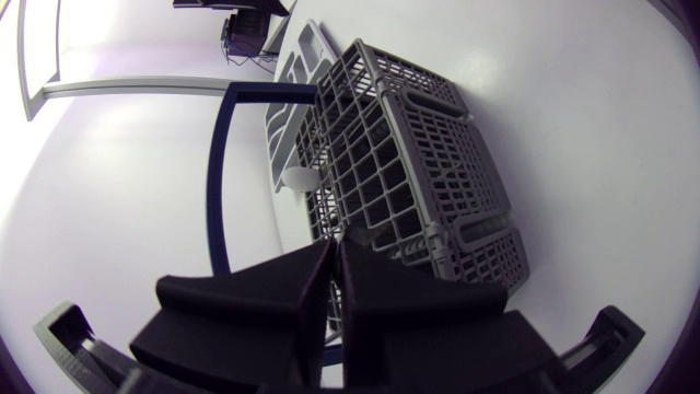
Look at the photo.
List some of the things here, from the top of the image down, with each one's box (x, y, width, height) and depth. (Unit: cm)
1. black electronic device: [221, 9, 49, 48], 110.2 cm
2. gray dishwasher cutlery basket: [295, 39, 234, 255], 14.6 cm

